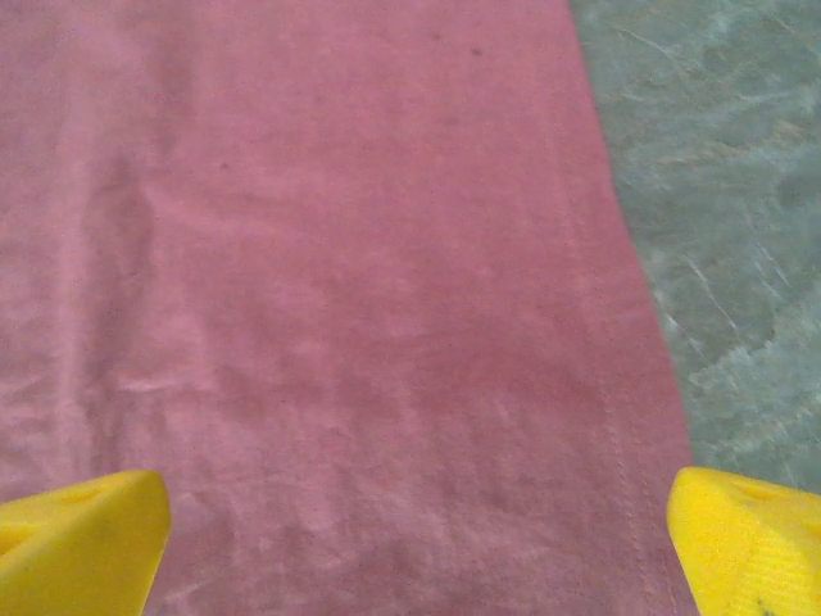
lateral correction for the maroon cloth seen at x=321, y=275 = 3.6 cm left
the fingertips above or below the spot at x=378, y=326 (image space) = below
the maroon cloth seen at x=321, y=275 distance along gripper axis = 10.7 cm
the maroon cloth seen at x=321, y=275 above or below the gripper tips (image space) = above
